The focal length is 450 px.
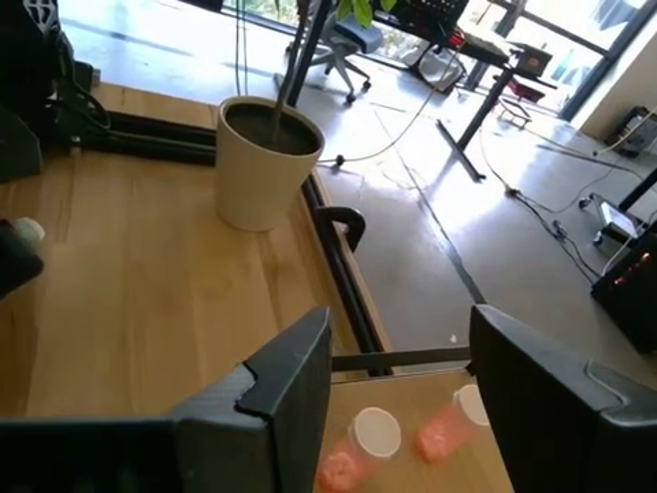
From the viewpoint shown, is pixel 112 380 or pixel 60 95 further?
pixel 60 95

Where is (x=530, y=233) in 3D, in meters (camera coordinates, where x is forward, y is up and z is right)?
(2.914, 0.089, 1.380)

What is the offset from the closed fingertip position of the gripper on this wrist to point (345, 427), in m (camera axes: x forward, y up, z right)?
(0.186, -0.102, -0.008)

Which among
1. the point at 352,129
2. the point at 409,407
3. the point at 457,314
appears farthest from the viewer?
the point at 352,129

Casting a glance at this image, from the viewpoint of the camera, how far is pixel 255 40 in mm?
3589

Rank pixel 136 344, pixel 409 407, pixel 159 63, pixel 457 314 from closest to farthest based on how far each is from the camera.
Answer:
pixel 409 407
pixel 136 344
pixel 457 314
pixel 159 63

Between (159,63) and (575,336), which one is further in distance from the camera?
(159,63)

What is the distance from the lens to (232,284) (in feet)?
1.78

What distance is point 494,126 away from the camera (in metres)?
4.25

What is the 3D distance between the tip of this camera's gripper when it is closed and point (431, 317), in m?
1.93

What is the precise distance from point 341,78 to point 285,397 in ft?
12.39

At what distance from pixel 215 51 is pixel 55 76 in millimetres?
2916

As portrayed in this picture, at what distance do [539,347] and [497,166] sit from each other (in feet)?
12.39

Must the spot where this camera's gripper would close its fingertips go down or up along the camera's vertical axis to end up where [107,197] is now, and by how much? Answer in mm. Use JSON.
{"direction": "up", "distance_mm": 79}

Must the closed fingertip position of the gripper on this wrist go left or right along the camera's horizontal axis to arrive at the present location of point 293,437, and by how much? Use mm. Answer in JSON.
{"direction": "left", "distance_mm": 25}

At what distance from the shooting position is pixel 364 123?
10.452ft

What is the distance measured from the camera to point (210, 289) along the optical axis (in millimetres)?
527

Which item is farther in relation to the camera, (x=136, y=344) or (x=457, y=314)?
(x=457, y=314)

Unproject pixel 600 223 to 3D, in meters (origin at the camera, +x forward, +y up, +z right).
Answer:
(3.493, 0.189, 2.264)

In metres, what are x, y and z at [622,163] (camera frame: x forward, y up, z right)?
(4.921, 0.980, 3.467)

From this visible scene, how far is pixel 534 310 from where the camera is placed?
2.29 meters

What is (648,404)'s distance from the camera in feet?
0.19

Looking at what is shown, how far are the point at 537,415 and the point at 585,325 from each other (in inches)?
106.97

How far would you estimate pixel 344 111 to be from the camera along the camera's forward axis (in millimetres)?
3208

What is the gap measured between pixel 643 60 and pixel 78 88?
18.651ft

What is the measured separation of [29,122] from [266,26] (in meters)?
3.67

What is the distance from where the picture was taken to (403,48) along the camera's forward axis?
13.589 feet
